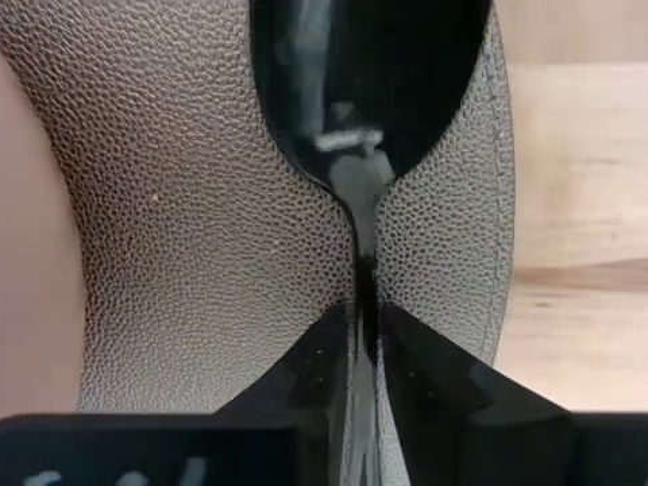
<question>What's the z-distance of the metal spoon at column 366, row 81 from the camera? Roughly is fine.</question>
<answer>0.09 meters.</answer>
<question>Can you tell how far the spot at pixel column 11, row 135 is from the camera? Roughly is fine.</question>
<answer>0.09 meters.</answer>
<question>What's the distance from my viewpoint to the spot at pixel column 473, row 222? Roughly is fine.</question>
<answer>0.10 meters.</answer>
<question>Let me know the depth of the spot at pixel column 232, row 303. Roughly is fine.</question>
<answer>0.10 meters.</answer>
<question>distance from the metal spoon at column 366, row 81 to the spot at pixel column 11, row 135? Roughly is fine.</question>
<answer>0.07 meters.</answer>
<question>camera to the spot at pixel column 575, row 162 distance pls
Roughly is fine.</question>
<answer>0.09 meters.</answer>
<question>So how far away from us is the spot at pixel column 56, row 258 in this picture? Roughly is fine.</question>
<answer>0.10 meters.</answer>
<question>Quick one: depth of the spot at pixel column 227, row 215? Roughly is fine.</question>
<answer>0.10 meters.</answer>
